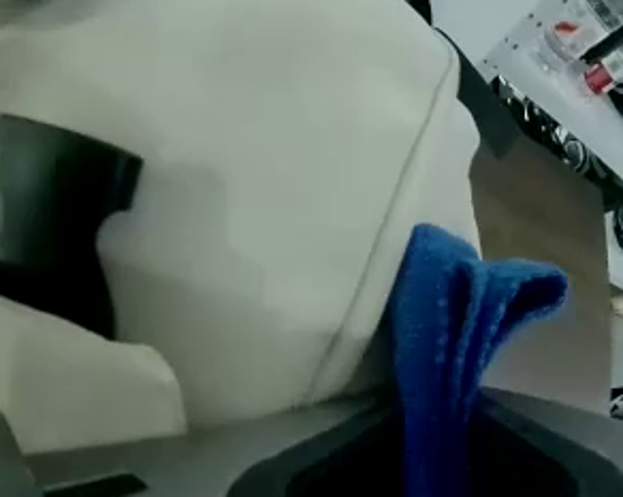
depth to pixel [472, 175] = 30.6 centimeters
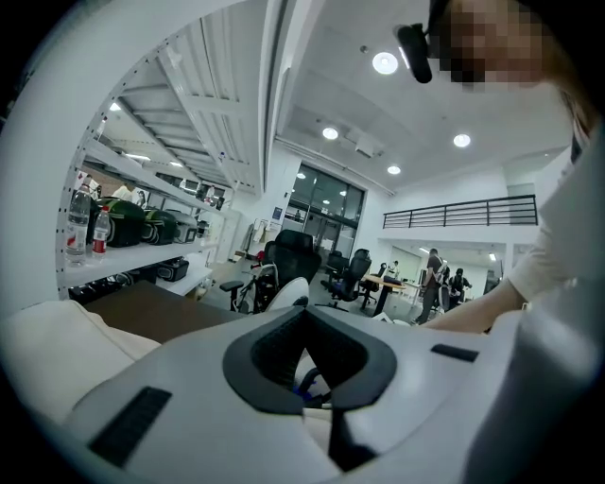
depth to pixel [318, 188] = 589.8 centimeters
